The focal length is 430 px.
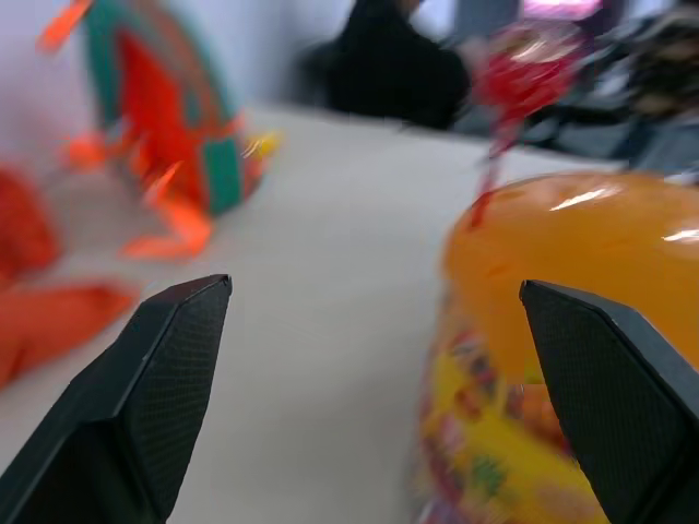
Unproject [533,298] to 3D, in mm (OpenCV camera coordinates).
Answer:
(43, 9, 100)

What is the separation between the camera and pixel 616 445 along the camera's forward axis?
0.222 ft

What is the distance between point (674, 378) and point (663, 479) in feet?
0.046

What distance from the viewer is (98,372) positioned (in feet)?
0.201

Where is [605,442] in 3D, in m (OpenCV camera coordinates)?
(0.043, 0.030, 0.070)

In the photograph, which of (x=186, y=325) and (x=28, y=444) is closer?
(x=28, y=444)

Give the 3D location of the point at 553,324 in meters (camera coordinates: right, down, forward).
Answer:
(0.043, 0.013, 0.089)

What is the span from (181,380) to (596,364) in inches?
2.79

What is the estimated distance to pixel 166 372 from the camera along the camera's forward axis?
0.066 meters

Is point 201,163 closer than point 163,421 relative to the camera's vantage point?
No

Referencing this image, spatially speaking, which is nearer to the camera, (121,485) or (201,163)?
(121,485)

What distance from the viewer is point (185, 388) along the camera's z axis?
0.073 meters

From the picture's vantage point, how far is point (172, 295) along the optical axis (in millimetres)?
79

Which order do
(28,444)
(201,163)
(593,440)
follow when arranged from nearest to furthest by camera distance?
(28,444) < (593,440) < (201,163)

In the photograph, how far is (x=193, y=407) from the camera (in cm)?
7.8

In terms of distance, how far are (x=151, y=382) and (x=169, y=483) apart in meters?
0.019

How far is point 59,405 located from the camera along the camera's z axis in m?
0.057

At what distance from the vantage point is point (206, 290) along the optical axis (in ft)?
0.281

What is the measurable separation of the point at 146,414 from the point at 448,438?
0.134m

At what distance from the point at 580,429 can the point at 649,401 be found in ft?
0.062

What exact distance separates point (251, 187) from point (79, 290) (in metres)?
0.258

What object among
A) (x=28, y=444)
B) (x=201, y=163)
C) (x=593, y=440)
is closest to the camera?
(x=28, y=444)

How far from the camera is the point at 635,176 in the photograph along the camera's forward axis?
6.37 inches
